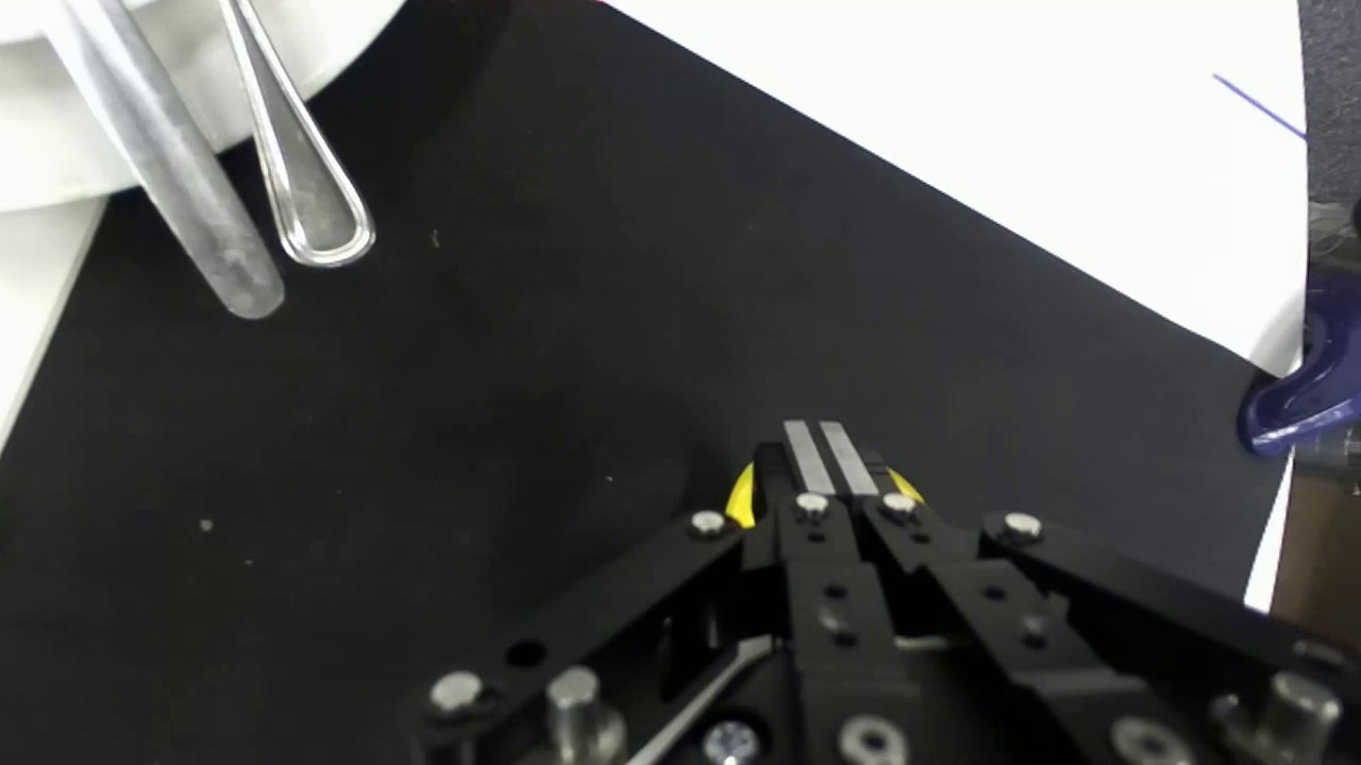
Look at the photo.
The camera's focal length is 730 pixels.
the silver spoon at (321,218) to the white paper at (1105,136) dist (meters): 0.278
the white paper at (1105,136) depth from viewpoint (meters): 0.280
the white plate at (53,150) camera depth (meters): 0.153
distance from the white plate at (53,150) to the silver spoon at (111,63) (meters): 0.024
